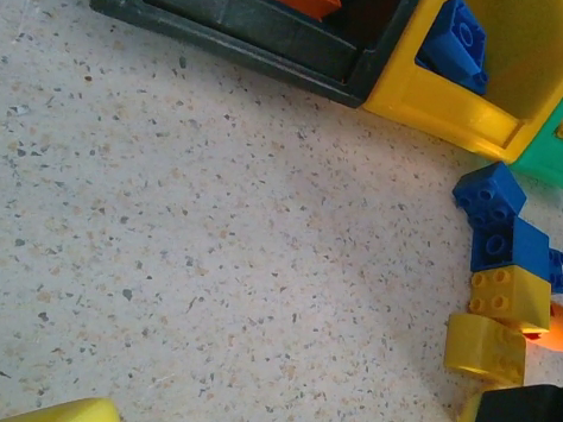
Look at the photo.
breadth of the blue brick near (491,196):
3.5 centimeters.
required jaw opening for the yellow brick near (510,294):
4.9 centimeters.
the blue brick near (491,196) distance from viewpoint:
28.1 centimeters.
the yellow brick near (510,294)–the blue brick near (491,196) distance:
6.0 centimeters.
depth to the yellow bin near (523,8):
29.1 centimeters.
